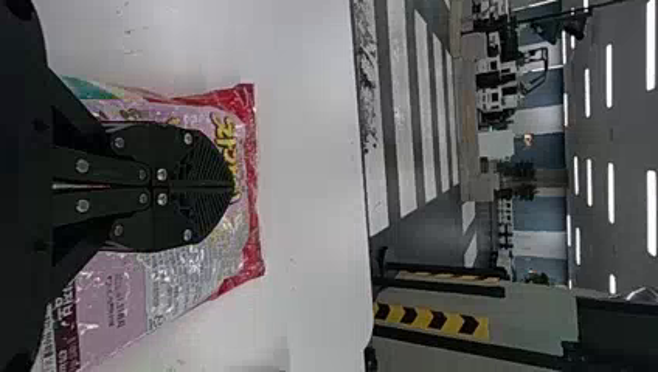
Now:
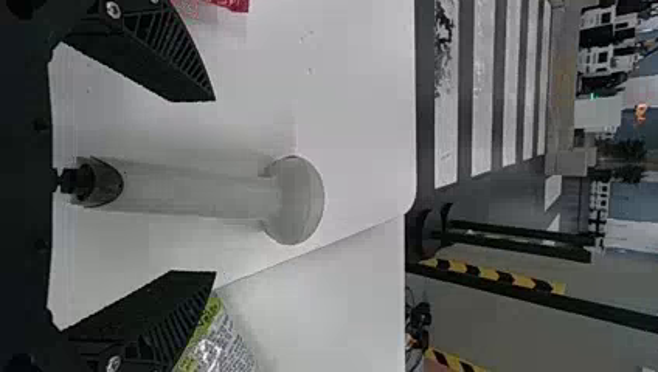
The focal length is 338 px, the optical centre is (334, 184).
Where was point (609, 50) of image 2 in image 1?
[498, 91]
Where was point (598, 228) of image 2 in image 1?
[507, 240]
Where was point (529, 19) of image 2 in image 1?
[436, 70]
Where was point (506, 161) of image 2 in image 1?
[429, 197]
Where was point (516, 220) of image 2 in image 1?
[441, 248]
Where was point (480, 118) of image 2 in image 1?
[403, 164]
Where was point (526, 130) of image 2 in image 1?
[442, 166]
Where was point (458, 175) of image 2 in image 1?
[389, 219]
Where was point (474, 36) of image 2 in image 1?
[392, 93]
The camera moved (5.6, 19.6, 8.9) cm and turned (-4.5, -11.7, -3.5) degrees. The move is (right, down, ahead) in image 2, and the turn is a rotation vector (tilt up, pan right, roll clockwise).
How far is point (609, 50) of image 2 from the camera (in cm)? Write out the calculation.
Match in image 1: (498, 91)
Lens distortion: small
Corrected for the turn = (498, 91) rotated by (4.5, 11.7, 3.5) degrees = (608, 61)
Shift in y = 61 - 50 = 11 px
Pixels from centre = 61 - 184 = -123 px
Depth = (focal length · move down - pixels from centre · move ahead) / shift = (338 · 19.6 - (-123) · 8.9) / 11 = (6624.8 - (-1094.7)) / 11 = 7719.5 / 11 = 701.8 cm
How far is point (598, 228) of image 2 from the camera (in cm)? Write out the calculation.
Match in image 1: (507, 240)
Lens distortion: small
Corrected for the turn = (507, 240) rotated by (4.5, 11.7, 3.5) degrees = (599, 233)
Shift in y = 233 - 228 = 5 px, too small to triangulate
Depth ≈ 1218.1 cm
